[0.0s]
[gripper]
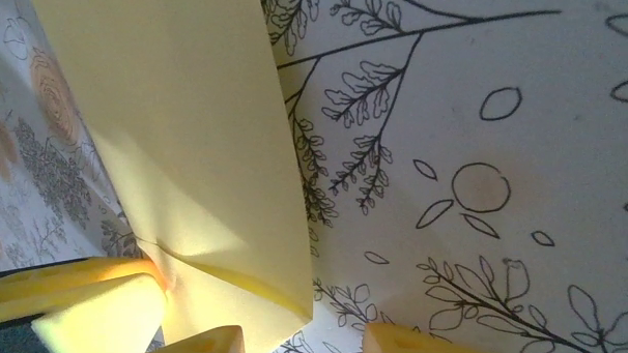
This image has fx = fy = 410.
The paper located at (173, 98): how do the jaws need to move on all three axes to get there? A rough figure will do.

33 mm left, 49 mm up and 35 mm forward

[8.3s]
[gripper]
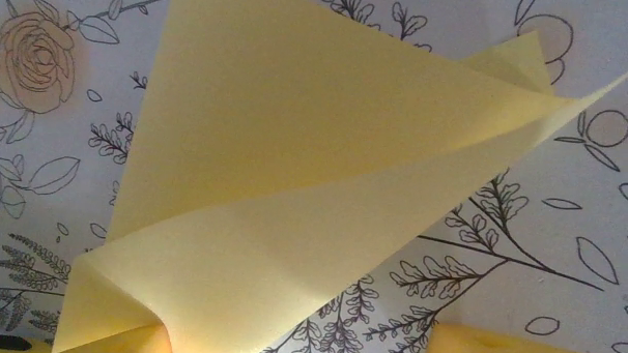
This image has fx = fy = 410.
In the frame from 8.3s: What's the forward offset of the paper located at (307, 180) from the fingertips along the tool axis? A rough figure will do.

12 mm

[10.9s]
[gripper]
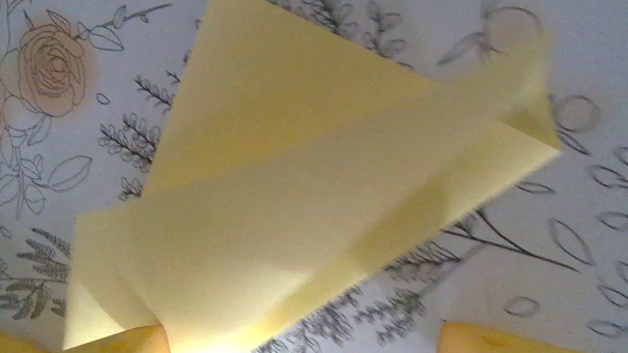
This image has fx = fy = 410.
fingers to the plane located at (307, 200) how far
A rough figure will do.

33 mm

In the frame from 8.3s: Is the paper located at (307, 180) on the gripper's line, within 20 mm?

no

